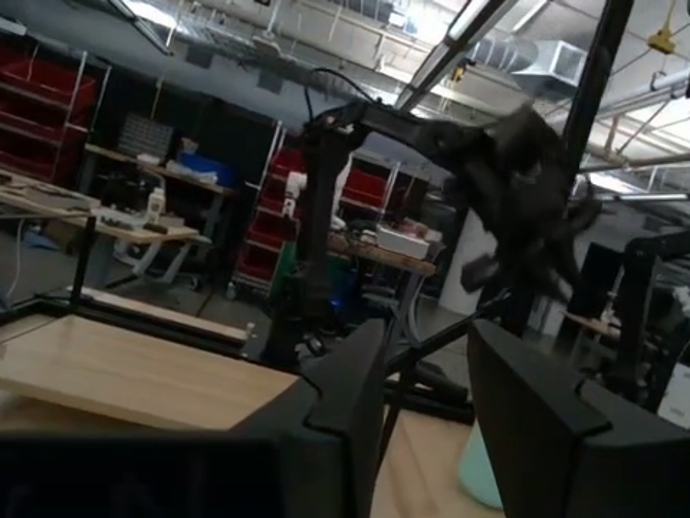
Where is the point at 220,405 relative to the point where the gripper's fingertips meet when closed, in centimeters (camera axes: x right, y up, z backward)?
(-15.2, -13.6, -40.0)

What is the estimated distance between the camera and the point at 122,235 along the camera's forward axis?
186.8cm

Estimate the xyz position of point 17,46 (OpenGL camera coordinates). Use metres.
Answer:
(-2.495, 1.627, -3.800)

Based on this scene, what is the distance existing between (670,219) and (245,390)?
16.959 feet

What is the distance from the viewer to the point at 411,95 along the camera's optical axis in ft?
13.921

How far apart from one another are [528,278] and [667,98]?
149.36 inches

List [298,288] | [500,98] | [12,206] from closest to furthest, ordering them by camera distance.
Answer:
1. [298,288]
2. [12,206]
3. [500,98]

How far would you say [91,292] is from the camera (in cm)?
85.8

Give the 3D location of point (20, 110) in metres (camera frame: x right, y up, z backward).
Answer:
(-2.461, 1.135, -3.772)

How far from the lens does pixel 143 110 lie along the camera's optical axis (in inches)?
153.31

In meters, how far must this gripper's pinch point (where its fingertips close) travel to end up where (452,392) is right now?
0.759

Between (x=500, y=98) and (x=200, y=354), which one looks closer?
(x=200, y=354)

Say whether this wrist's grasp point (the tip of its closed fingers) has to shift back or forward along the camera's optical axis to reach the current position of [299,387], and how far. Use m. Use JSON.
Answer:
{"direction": "back", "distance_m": 0.036}

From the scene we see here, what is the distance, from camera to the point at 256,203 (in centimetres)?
386.3

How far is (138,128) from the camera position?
3822mm

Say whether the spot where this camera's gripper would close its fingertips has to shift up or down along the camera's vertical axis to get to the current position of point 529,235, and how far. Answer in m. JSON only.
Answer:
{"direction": "up", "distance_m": 0.047}

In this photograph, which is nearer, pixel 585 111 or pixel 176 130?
pixel 585 111

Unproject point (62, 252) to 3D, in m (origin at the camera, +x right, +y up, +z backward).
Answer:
(-2.151, 0.048, -3.749)

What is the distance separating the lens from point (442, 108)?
14.343 feet

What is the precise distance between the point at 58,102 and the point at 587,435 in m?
4.526

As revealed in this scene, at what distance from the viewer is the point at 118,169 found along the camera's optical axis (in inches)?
146.76

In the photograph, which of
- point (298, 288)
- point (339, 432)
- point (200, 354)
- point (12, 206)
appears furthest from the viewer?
point (12, 206)

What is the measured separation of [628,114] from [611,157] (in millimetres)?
479

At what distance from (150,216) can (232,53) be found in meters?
2.500

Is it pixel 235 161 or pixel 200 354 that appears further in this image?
pixel 235 161

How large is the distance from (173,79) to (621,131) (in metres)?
4.112

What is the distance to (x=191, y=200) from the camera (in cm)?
378.7
